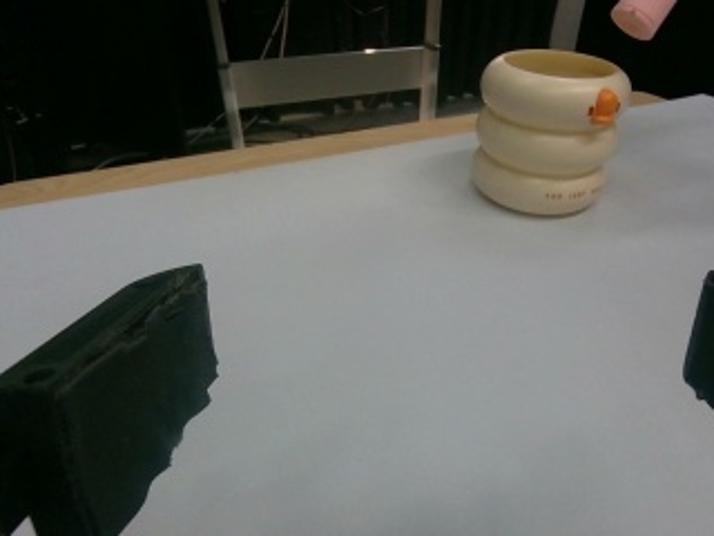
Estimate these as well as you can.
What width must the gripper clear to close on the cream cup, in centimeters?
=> 9.8
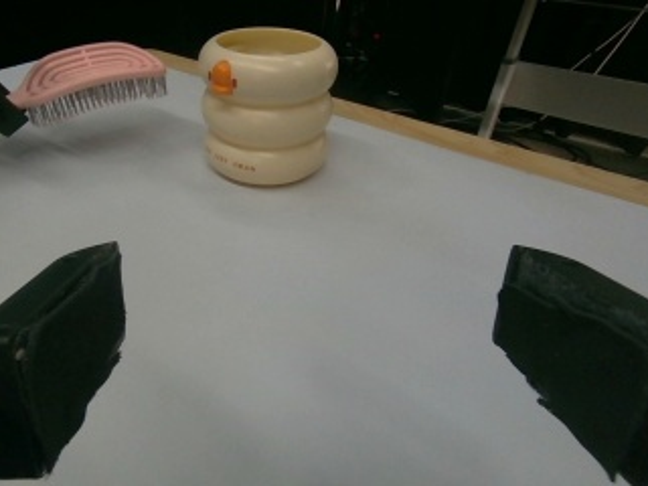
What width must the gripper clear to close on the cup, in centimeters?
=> 9.6
